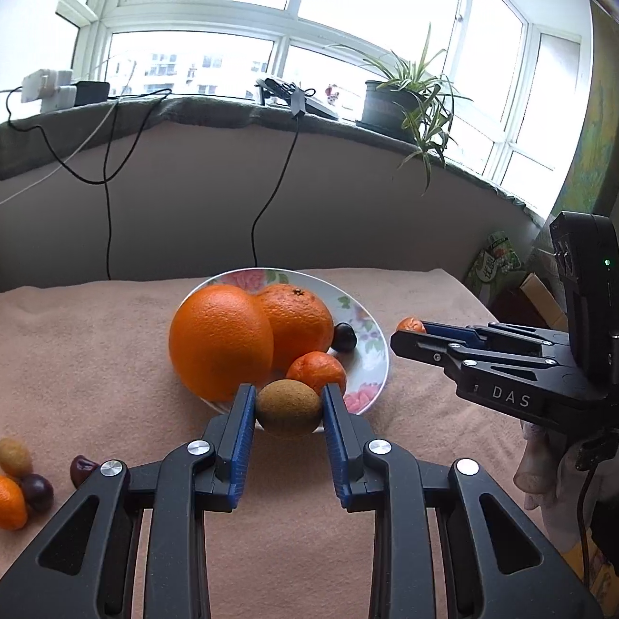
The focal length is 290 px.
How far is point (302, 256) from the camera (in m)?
0.53
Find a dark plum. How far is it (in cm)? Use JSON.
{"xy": [345, 337], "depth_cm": 24.1}
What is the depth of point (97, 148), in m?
0.28
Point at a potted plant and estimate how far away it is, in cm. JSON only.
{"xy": [409, 105], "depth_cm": 39.6}
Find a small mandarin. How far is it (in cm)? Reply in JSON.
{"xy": [317, 373], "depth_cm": 18.0}
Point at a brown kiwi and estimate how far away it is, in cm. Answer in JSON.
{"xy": [289, 407], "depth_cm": 10.5}
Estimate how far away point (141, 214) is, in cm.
36.4
